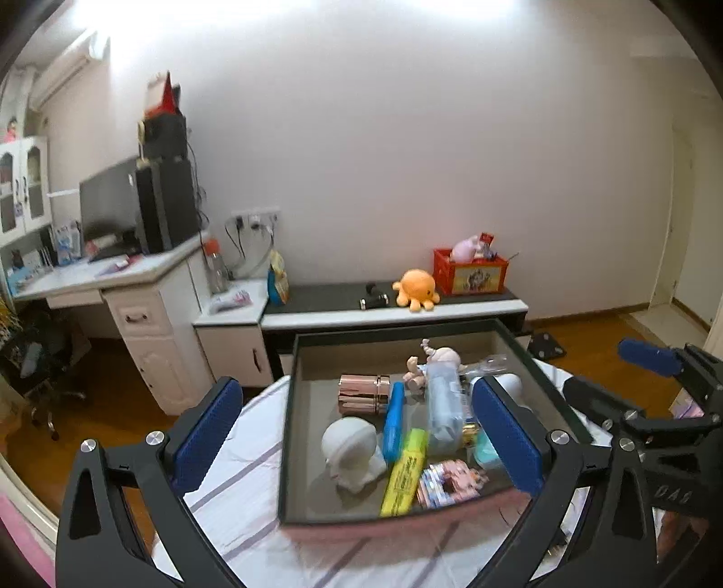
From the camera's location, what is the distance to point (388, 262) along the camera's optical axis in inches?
53.81

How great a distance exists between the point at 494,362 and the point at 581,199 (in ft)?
5.798

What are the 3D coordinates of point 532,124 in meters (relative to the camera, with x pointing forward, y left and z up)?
(1.074, -0.976, 0.950)

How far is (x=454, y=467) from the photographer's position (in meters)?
0.202

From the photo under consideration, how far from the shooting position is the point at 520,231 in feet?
4.405

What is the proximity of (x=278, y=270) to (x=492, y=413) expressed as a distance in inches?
45.09

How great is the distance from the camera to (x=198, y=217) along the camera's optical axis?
1123mm

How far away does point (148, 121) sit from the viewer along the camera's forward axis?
70.6cm

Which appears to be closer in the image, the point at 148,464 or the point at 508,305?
the point at 148,464

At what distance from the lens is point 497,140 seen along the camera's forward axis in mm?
1121

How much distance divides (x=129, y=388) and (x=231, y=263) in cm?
99.9

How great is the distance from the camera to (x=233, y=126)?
101.6cm

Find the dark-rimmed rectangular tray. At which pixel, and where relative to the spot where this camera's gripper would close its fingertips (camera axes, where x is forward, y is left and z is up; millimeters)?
(289, 407), offset (114, 62, -69)

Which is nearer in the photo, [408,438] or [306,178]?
[408,438]

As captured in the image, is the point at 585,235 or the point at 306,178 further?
the point at 585,235

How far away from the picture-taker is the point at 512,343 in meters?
0.318

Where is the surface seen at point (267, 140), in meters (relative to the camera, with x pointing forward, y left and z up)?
(1.066, 0.391, 0.704)

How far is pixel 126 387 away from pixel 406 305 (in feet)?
5.348
